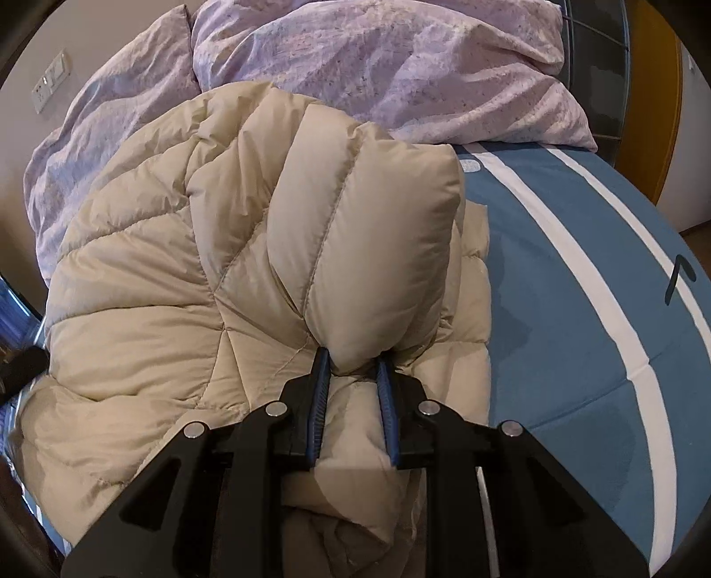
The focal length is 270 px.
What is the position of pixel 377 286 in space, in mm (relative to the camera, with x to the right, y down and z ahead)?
(7, -1, 84)

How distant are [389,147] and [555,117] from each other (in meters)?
0.377

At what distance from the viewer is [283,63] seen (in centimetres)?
22.9

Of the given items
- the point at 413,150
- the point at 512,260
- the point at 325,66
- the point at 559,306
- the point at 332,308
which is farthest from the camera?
the point at 325,66

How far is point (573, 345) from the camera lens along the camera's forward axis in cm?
12.3

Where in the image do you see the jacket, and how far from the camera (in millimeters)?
(369, 249), 80 millimeters

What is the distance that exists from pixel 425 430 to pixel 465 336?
0.216 ft

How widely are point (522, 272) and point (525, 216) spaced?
0.070 meters

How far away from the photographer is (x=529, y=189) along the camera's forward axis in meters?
0.222

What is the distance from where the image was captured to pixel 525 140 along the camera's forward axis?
0.279 meters

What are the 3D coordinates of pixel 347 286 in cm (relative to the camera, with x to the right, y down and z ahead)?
(-0.2, -0.1, 8.8)

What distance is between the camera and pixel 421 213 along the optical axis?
0.236 feet

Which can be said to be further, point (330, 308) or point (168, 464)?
point (330, 308)

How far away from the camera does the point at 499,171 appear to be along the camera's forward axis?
0.247 metres

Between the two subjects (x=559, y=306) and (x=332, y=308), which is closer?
(x=332, y=308)

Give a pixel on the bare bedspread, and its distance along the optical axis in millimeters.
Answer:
(578, 289), 145 millimeters

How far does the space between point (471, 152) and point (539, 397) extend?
0.284 meters

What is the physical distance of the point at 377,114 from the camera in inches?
10.75

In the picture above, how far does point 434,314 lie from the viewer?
0.321 feet
